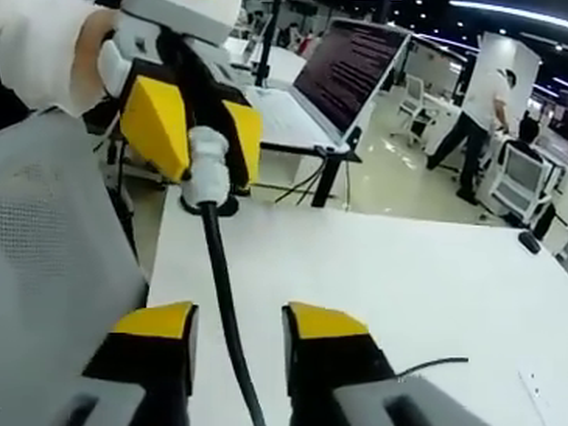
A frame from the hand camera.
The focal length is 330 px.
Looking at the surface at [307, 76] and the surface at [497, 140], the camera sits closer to the surface at [307, 76].
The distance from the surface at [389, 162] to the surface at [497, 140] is 127 cm.
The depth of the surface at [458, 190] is 329 cm.
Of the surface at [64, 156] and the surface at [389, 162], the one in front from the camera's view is the surface at [64, 156].
